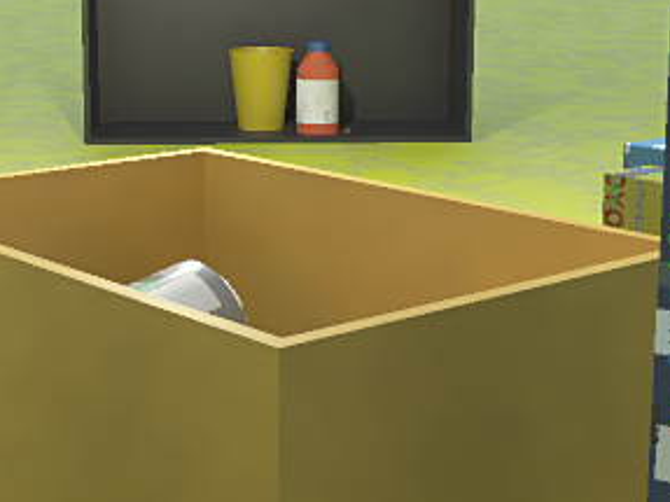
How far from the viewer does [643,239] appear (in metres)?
0.74

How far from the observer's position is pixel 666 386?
0.46 m

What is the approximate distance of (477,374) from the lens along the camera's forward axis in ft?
2.08

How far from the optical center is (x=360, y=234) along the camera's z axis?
0.89 m
